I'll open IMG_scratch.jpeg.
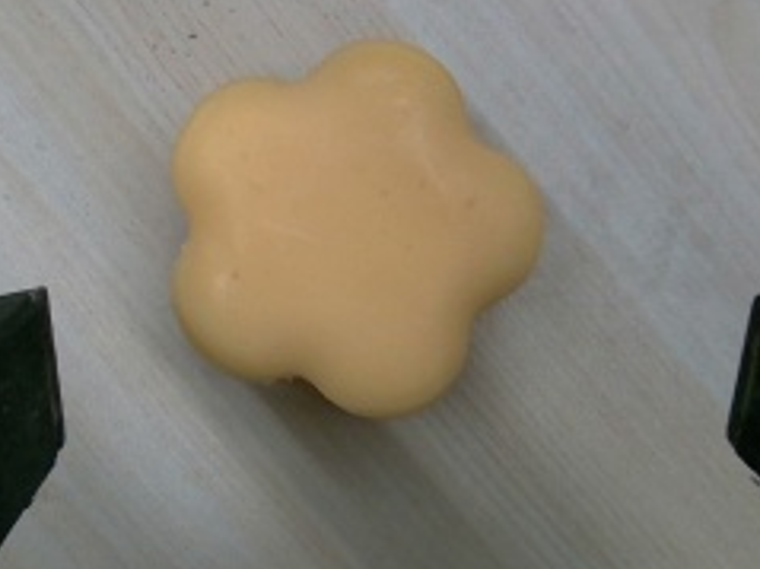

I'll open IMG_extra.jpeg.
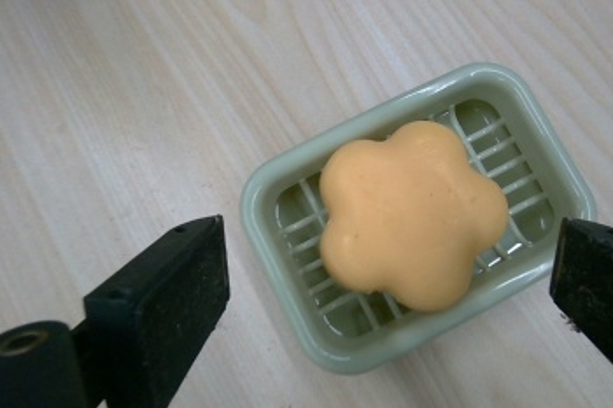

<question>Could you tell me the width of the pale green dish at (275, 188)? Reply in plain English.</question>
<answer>Just about 3.4 inches.</answer>
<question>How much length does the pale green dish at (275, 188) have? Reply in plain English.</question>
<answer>close to 4.8 inches</answer>
